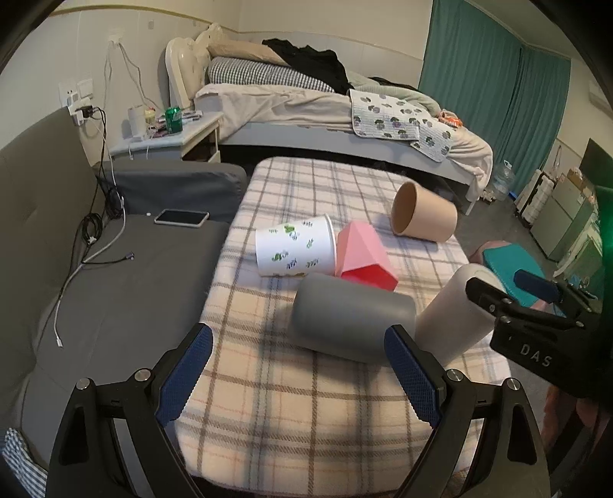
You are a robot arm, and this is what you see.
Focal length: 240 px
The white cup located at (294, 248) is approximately 5.6cm in width.
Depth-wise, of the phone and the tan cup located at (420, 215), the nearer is the tan cup.
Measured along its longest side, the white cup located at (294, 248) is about 8.1cm.
